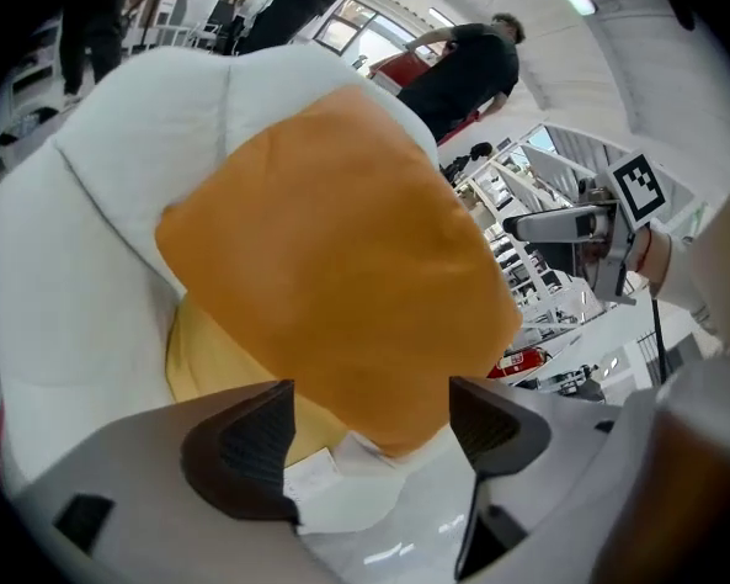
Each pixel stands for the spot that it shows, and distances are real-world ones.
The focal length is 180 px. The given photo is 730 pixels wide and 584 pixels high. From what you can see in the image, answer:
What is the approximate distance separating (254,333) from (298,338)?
5.1 centimetres

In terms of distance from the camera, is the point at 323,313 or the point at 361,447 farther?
the point at 361,447

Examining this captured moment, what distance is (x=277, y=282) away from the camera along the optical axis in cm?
17.3

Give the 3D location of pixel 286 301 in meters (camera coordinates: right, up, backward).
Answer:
(-0.079, -0.009, -0.179)

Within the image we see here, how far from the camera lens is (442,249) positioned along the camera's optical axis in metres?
0.212

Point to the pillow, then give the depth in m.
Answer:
(340,261), 0.187 m

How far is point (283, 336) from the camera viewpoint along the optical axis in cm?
19.1

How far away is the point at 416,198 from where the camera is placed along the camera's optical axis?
199mm

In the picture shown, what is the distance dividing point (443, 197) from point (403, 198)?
0.062 meters

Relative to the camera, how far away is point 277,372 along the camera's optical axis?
0.698 feet

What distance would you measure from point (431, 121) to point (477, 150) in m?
4.030

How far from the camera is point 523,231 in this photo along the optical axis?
161mm

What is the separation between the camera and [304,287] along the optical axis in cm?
18.2

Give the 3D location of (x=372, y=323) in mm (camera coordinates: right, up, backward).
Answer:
(8, -35, -205)

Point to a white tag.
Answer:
(310, 477)

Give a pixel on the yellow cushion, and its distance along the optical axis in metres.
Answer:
(216, 359), 0.197 metres

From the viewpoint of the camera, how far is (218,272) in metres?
0.163

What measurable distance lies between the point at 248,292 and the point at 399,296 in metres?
0.159
